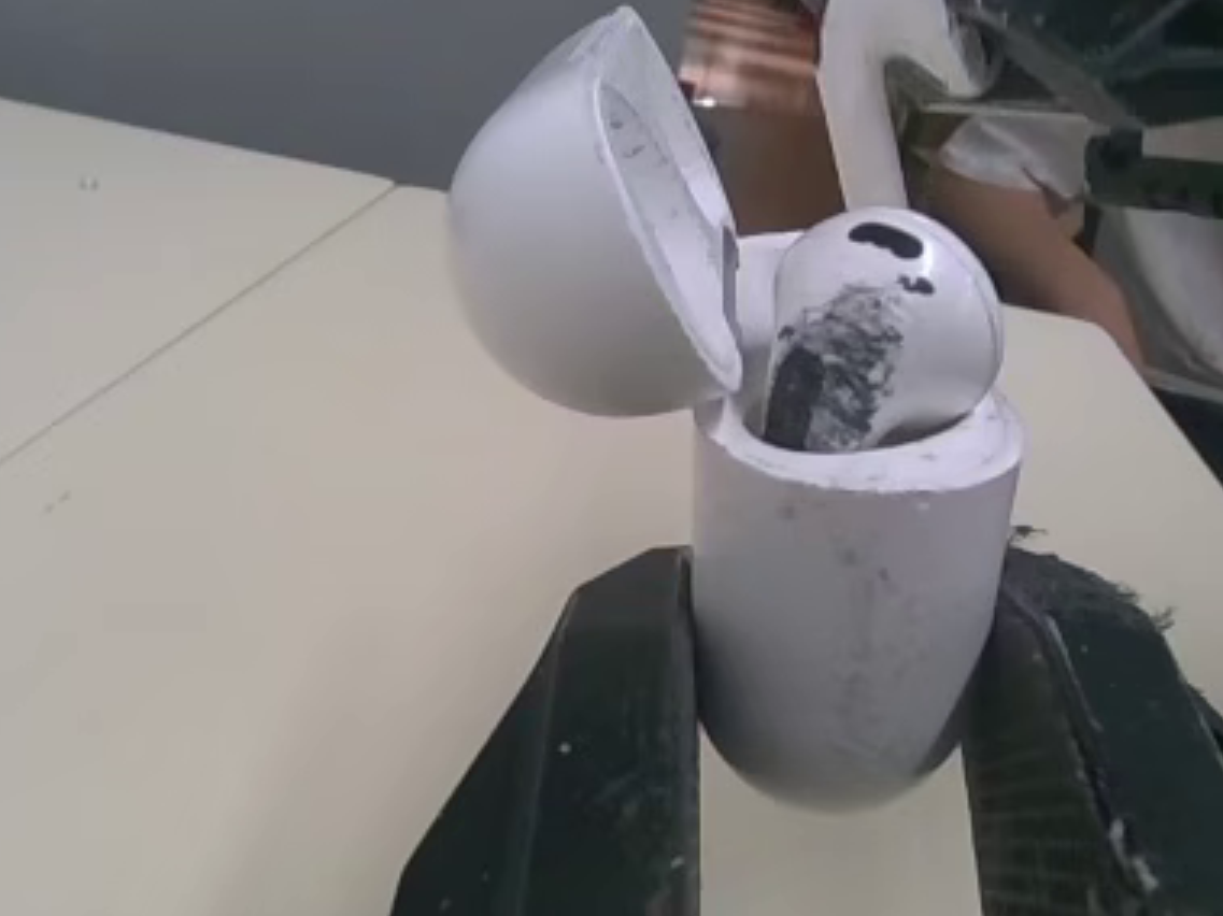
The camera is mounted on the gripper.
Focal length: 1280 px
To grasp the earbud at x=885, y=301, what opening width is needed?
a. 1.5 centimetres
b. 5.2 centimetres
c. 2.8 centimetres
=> a.
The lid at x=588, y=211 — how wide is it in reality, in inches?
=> 0.7 inches
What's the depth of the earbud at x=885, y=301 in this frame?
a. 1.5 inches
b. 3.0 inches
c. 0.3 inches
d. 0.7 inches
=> b.
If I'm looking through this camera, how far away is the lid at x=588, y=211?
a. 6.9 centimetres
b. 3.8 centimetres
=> a.
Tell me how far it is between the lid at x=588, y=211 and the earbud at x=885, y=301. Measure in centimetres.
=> 1.9 centimetres
